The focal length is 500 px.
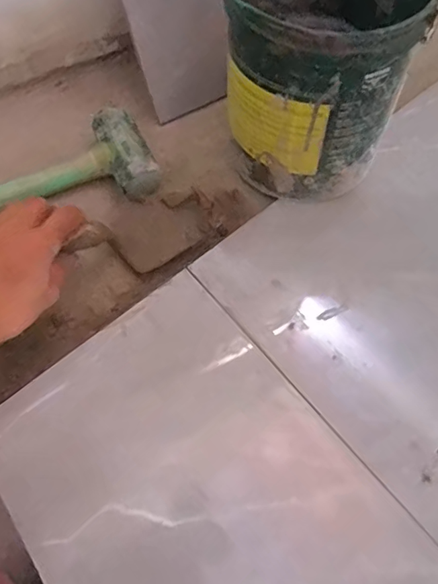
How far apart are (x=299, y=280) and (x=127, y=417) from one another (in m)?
0.204

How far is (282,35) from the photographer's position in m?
0.353

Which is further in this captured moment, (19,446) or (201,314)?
(201,314)

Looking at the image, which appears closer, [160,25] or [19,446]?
[19,446]

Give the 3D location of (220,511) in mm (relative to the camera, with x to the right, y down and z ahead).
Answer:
(1, 172, 413)

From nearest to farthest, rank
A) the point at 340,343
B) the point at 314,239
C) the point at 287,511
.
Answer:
the point at 287,511 → the point at 340,343 → the point at 314,239

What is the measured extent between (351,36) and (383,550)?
0.387 meters

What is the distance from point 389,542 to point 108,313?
306 mm

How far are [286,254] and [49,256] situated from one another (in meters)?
0.234

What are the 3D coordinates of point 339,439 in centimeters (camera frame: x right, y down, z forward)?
(10.1, 12.3, 43.3)

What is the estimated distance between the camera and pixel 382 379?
1.495 feet

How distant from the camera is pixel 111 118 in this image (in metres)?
0.507

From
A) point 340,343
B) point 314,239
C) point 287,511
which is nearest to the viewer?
point 287,511

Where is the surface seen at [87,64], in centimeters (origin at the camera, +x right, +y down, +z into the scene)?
(-15.9, -27.5, 58.4)

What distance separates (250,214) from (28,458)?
0.308 meters

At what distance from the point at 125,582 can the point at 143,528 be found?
37mm

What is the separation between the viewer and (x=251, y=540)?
40.7 centimetres

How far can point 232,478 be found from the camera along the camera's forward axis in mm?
419

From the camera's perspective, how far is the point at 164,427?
0.431 meters

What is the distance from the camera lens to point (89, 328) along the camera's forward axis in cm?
48.0

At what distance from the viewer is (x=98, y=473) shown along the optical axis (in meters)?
0.418

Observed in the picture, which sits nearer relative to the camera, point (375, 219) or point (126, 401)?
point (126, 401)

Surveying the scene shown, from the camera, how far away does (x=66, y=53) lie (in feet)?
1.825
